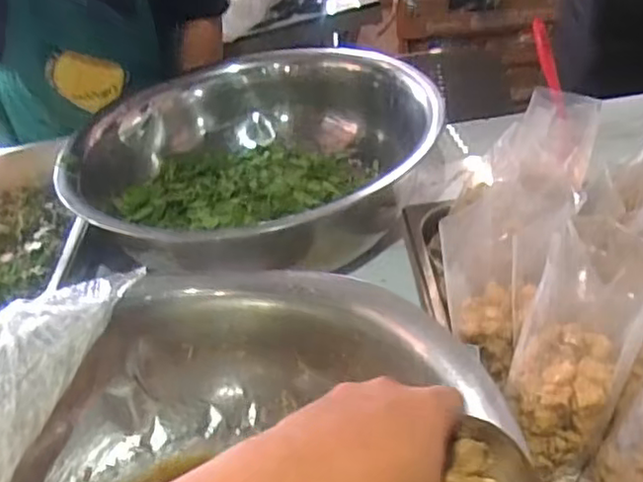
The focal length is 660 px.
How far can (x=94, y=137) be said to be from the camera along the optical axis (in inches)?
41.13

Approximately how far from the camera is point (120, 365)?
71.5 cm

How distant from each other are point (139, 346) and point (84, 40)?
0.707 meters

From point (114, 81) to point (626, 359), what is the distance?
103.5cm

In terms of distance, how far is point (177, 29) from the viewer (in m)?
1.248

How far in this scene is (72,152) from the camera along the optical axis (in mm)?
1024

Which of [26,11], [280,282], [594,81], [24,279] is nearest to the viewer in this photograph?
[280,282]

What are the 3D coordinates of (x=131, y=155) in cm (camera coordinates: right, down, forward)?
(-31.3, -14.1, 110.3)

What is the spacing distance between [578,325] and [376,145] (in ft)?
1.862

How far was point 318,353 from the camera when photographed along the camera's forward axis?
2.277 feet

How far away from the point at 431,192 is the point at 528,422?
0.625 metres

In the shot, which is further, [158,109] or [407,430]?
[158,109]

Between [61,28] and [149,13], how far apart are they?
155 mm

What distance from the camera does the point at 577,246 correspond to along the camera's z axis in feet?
1.954

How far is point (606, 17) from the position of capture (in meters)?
1.502

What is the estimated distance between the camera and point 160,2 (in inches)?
47.06

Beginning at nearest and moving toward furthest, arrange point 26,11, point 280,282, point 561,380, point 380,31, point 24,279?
point 561,380, point 280,282, point 24,279, point 26,11, point 380,31

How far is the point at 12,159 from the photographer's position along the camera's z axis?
1296 mm

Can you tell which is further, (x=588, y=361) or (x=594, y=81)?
(x=594, y=81)

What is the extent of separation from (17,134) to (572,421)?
1.188m

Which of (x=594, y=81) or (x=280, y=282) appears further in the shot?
(x=594, y=81)

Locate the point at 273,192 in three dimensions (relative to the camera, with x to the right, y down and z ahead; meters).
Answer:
(-0.074, -0.075, 1.013)

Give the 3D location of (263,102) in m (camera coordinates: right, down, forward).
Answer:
(-0.093, -0.221, 1.060)
